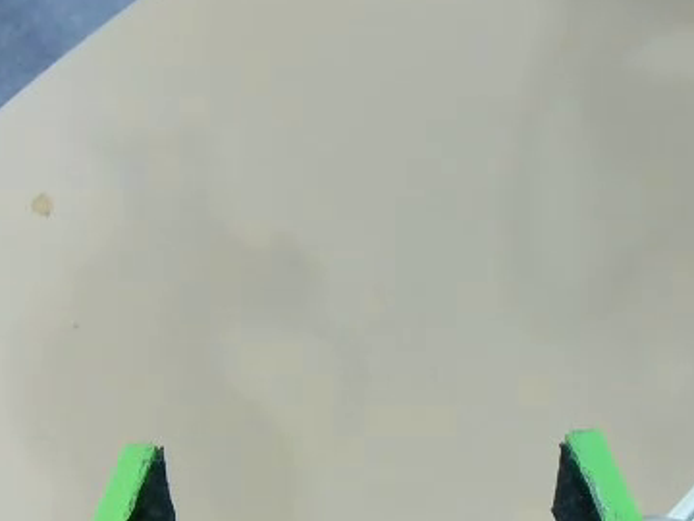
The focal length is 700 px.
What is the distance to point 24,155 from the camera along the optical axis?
530 millimetres

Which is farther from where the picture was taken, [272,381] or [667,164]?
[667,164]

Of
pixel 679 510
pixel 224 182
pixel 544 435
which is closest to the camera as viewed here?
pixel 544 435

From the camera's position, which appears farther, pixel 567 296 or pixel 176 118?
pixel 176 118

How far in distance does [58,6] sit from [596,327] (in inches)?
61.10

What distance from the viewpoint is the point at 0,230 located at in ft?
1.691

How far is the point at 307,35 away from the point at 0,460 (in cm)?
41.4

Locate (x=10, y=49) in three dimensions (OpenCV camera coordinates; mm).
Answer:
(-831, -520, 1537)

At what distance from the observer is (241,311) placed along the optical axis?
501 millimetres

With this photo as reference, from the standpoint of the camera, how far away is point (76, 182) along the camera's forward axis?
524 mm

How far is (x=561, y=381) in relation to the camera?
0.489 metres

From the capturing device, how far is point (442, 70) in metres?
0.544

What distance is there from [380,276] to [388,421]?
0.342 ft

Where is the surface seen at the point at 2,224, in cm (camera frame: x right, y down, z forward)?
(-27.7, -2.9, 51.7)

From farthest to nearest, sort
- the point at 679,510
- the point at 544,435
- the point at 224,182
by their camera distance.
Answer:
the point at 679,510
the point at 224,182
the point at 544,435

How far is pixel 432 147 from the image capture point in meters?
0.529

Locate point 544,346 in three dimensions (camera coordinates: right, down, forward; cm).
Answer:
(14.4, 6.3, 49.5)

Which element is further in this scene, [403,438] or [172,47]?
[172,47]

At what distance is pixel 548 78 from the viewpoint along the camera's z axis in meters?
0.544

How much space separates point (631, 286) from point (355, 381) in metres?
0.221

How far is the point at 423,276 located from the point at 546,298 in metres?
0.094

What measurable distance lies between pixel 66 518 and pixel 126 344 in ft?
0.457

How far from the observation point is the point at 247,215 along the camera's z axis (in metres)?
0.518
